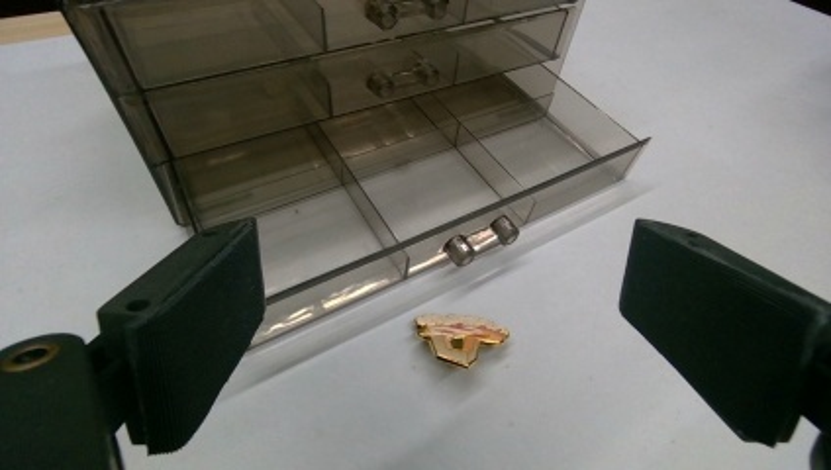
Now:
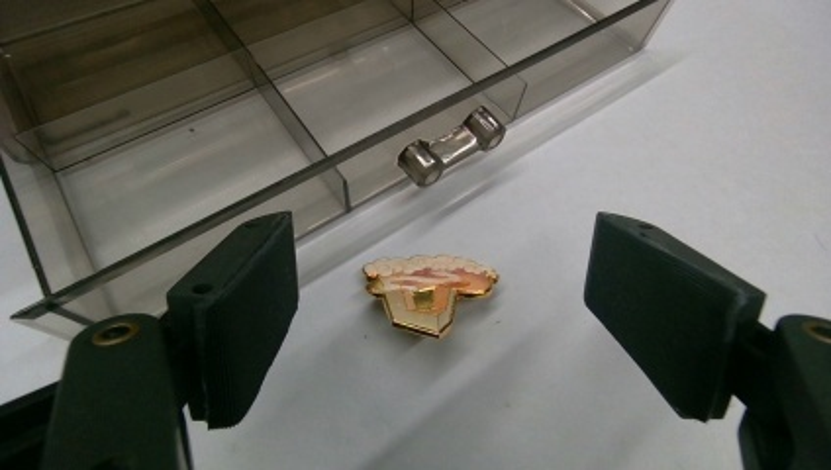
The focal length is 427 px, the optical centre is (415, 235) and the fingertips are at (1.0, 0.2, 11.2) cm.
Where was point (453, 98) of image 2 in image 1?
[486, 209]
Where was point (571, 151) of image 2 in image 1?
[566, 250]
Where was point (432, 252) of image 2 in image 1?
[463, 313]
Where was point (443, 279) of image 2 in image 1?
[471, 331]
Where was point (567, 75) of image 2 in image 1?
[566, 195]
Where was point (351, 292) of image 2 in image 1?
[405, 335]
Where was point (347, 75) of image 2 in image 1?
[408, 180]
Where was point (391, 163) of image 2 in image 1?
[438, 248]
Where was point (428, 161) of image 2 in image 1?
[464, 248]
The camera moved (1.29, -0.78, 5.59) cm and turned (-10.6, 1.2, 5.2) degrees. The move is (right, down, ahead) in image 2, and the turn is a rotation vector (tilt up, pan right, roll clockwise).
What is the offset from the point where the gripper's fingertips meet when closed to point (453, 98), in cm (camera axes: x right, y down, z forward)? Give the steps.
Match in image 1: (486, 209)
Lens distortion: small
With the camera's turn undone = (486, 209) rotated by (10.6, -1.2, -5.2) degrees = (472, 122)
Parallax in y = 122 - 98 = 24 px
Pixels from centre = 122 - 235 = -113 px
Depth = (focal length * move down - pixels from centre * move ahead) / parallax = (427 * (-0.78) - (-113) * 5.59) / 24 = (-333.06 - (-631.67)) / 24 = 298.61 / 24 = 12.4 cm
Right of the camera = (x - centre x) * depth / focal length = (453 - 415) * 12.4 / 427 = 1.1 cm
Down from the camera = (y - centre y) * depth / focal length = (98 - 235) * 12.4 / 427 = -4.0 cm
From the fingertips = (right, down, depth) - fingertips = (1.1, -4.0, 12.4) - (1.0, 0.2, 11.2) = (0.1, -4.2, 1.2) cm
Would closing now pinch that exact spot? no
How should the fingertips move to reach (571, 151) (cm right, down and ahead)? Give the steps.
Match in image 1: (566, 250)
Lens distortion: small
With the camera's turn undone = (566, 250) rotated by (10.6, -1.2, -5.2) degrees = (555, 157)
Parallax in x = 555 - 571 = -16 px
Pixels from centre = 555 - 415 = 140 px
Depth = (focal length * move right - pixels from centre * move ahead) / parallax = (427 * 1.29 - 140 * 5.59) / (-16) = (550.83 - 782.6) / (-16) = -231.77 / (-16) = 14.5 cm
Right of the camera = (x - centre x) * depth / focal length = (571 - 415) * 14.5 / 427 = 5.3 cm
Down from the camera = (y - centre y) * depth / focal length = (151 - 235) * 14.5 / 427 = -2.9 cm
From the fingertips = (right, down, depth) - fingertips = (5.3, -2.9, 14.5) - (1.0, 0.2, 11.2) = (4.3, -3.1, 3.3) cm
Would closing now pinch that exact spot? no
